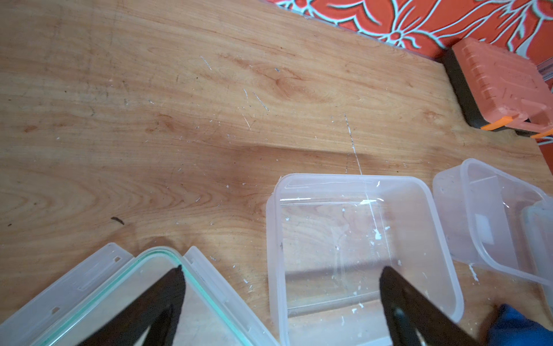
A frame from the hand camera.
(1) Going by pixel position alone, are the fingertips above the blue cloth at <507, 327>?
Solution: Yes
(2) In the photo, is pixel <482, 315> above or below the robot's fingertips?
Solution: Below
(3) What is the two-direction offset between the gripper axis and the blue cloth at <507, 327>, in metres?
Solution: Right 0.308 metres, down 0.211 metres
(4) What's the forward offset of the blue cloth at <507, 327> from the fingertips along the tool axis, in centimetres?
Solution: Approx. 7.9 centimetres
